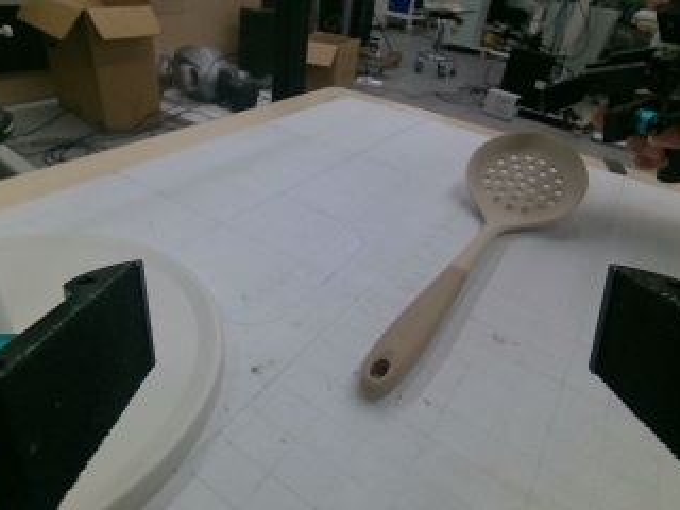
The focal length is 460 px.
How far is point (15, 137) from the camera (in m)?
1.939
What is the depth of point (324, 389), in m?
0.233
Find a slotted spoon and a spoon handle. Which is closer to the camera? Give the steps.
Slotted spoon: pixel (525, 173), depth ≈ 42.5 cm
Spoon handle: pixel (404, 341), depth ≈ 24.6 cm
Depths: 24.6 < 42.5
Closer to the camera: spoon handle
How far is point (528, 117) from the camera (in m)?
3.196
